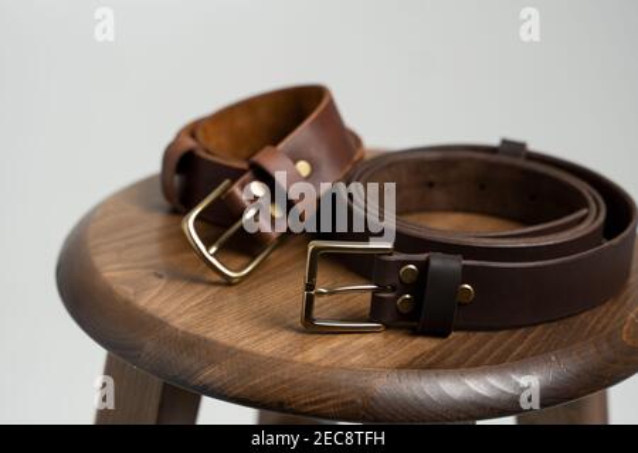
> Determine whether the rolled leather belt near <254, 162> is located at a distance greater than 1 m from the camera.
No
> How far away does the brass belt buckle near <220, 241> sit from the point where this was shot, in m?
Approx. 0.831 m
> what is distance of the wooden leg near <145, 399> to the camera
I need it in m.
Approx. 0.838 m
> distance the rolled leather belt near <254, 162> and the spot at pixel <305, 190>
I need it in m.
Approx. 0.035 m
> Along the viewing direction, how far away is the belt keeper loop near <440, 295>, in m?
Approx. 0.740 m
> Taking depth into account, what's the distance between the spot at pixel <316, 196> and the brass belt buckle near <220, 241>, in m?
Approx. 0.060 m
